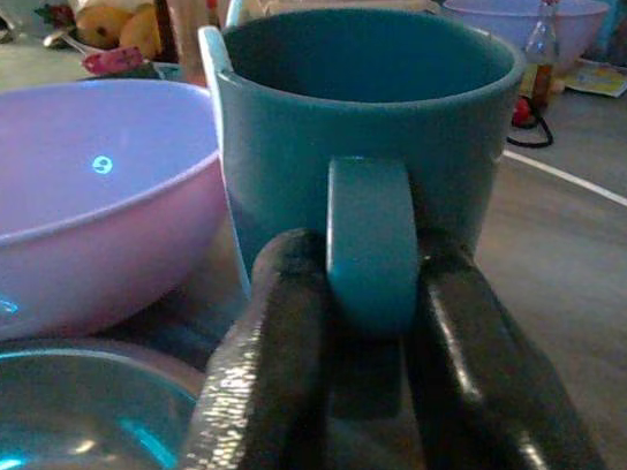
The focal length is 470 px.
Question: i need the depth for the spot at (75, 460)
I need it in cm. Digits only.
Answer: 13.9

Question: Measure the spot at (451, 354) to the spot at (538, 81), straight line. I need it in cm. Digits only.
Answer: 41.9

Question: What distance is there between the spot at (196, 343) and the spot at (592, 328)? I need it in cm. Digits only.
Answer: 15.6

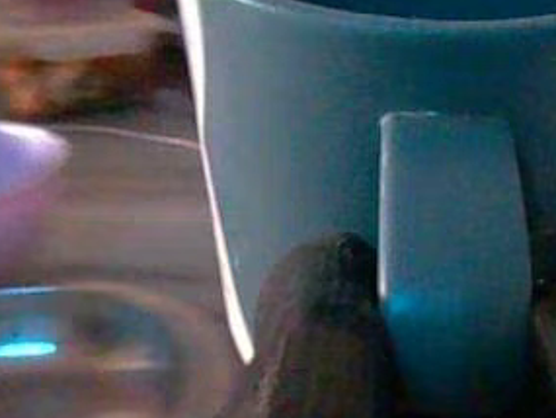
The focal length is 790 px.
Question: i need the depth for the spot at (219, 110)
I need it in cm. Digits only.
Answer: 11.6

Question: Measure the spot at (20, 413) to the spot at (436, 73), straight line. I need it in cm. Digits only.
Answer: 20.1

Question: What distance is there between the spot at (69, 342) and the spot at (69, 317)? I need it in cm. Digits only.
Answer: 1.0

